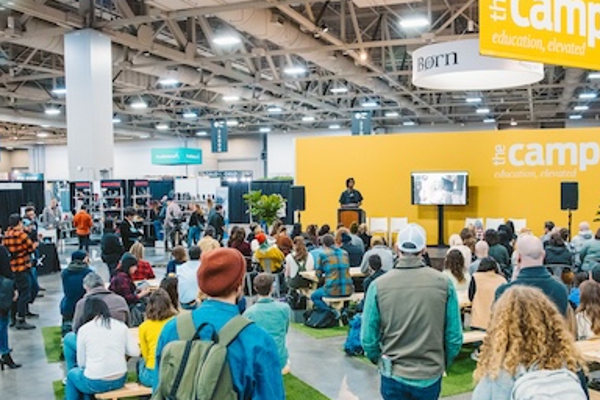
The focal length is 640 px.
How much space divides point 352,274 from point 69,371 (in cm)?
452

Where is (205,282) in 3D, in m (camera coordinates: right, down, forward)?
(-0.33, 0.29, 2.20)

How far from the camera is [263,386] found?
2.09m

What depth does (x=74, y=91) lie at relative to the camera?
12608 millimetres

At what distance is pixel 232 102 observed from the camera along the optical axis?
87.9ft

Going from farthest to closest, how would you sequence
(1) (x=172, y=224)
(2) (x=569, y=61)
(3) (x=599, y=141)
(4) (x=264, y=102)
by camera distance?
(4) (x=264, y=102) → (1) (x=172, y=224) → (3) (x=599, y=141) → (2) (x=569, y=61)

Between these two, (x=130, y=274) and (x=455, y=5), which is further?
(x=455, y=5)

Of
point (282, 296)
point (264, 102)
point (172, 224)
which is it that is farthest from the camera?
point (264, 102)

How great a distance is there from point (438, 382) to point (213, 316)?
1574mm

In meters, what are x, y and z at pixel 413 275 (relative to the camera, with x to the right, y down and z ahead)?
(0.58, 0.39, 3.22)

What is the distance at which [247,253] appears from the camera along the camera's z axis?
10.00 metres

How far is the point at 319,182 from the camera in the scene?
16.9 meters

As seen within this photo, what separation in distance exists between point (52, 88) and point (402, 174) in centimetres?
1318

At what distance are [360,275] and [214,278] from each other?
664 cm

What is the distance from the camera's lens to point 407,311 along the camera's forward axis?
319 cm

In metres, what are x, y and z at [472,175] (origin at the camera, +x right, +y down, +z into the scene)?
(4.22, -0.58, 15.52)

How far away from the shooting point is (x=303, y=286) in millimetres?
8763

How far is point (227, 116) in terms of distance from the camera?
3108 centimetres

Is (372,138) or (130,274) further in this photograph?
(372,138)

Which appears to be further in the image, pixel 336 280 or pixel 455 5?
pixel 455 5

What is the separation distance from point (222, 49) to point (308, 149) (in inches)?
136

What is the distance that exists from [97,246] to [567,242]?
451 inches

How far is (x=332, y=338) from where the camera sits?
7.80 metres
